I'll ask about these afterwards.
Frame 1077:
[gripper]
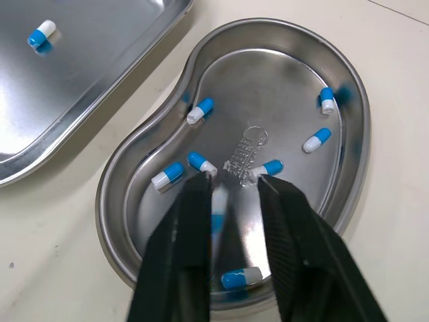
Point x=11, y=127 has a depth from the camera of 160 millimetres.
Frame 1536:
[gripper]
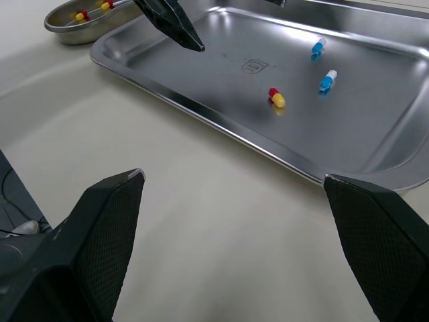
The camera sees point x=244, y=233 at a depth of 142 millimetres.
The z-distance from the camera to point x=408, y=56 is 229 millimetres.
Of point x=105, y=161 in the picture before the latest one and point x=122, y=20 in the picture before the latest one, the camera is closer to point x=105, y=161 in the picture before the latest one.
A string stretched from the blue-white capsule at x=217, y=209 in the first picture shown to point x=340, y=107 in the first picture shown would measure 102 millimetres.
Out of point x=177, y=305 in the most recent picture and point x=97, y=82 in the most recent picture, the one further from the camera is point x=97, y=82 in the most recent picture.
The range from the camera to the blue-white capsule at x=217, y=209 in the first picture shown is 143 millimetres.
